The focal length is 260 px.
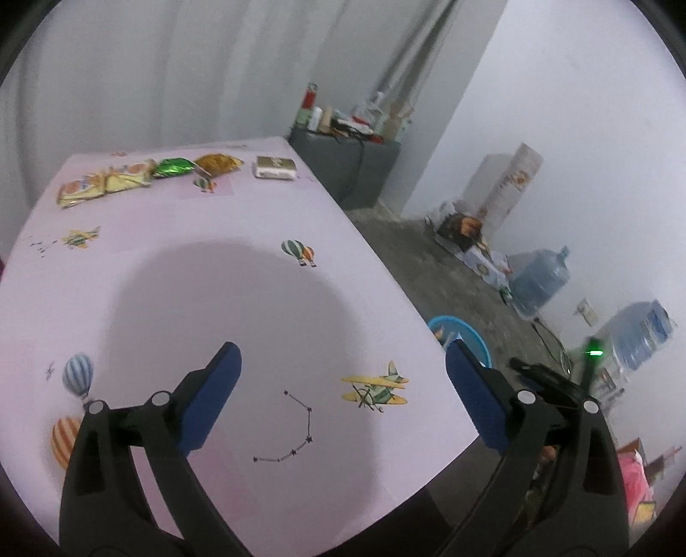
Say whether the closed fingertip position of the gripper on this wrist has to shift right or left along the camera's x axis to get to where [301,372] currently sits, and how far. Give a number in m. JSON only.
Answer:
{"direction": "left", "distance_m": 0.039}

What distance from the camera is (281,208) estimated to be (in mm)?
397

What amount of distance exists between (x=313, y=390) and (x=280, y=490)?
0.10m

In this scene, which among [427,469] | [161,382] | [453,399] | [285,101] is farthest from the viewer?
[285,101]

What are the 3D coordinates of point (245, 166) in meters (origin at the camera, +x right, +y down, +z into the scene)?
(-0.194, -0.214, 0.463)

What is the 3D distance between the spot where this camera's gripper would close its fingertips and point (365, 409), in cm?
13.0

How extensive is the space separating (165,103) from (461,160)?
158.1 centimetres

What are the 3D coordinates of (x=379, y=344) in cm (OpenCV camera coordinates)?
(3.8, 7.6, 28.0)

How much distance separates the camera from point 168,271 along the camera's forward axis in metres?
0.25

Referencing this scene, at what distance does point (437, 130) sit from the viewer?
3.881ft

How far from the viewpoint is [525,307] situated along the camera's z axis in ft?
4.29

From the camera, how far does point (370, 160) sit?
119.9 centimetres

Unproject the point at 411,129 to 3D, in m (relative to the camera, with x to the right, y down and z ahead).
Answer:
(0.377, -0.819, 1.295)

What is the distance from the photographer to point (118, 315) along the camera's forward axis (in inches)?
7.40

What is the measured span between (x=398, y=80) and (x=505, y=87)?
2.163 feet

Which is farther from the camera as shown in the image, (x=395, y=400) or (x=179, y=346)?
(x=395, y=400)

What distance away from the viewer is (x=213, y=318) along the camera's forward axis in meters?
0.23

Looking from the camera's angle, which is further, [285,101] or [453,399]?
[285,101]

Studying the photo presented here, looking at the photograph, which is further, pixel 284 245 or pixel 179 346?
pixel 284 245

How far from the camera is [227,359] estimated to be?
0.319 feet

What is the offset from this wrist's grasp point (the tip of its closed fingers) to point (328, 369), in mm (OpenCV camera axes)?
(-15, 56, 110)

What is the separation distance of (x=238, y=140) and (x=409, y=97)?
1.15 meters

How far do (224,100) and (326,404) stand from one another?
1045 mm

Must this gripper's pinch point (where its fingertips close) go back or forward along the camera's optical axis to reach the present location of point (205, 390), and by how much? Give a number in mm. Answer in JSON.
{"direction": "back", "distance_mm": 54}

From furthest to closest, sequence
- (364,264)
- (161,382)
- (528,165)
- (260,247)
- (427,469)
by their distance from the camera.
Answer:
1. (528,165)
2. (364,264)
3. (260,247)
4. (427,469)
5. (161,382)

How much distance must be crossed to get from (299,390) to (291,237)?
0.21 m

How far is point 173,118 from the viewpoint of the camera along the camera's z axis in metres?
0.72
